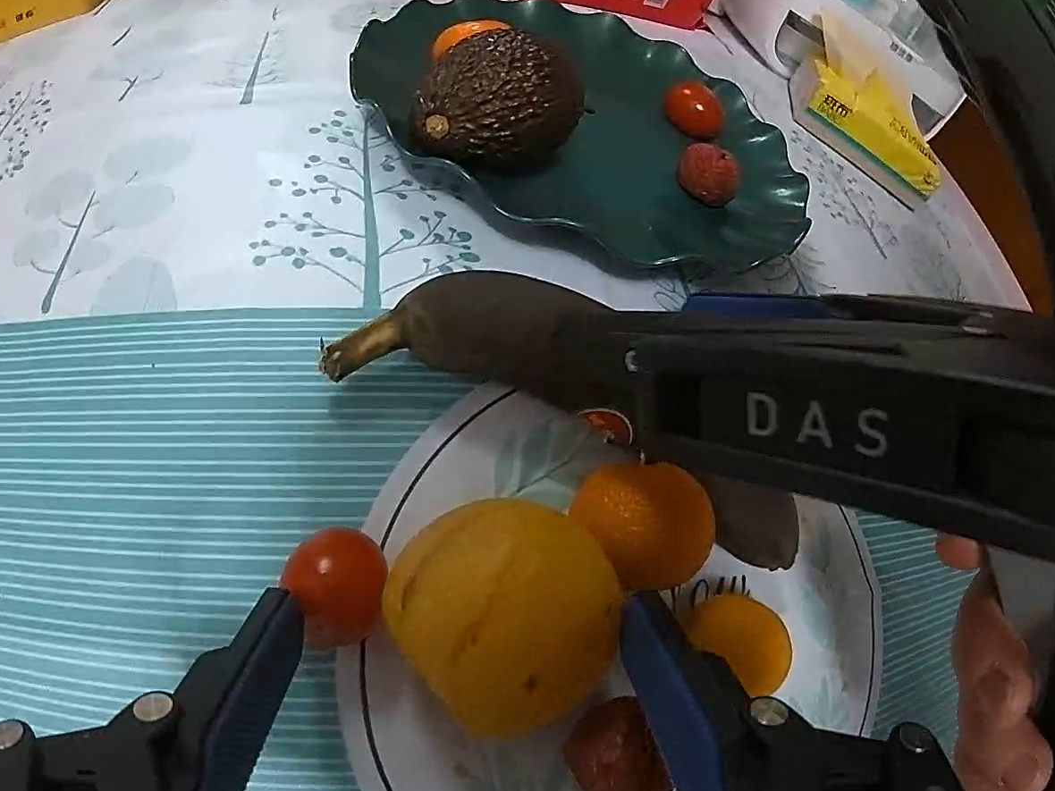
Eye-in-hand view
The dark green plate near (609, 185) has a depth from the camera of 21.8 centimeters.
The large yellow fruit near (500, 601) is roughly 4.6 centimeters across.
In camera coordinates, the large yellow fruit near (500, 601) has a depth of 10.1 centimeters.
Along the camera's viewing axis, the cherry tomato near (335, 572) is 12.3 centimeters out.
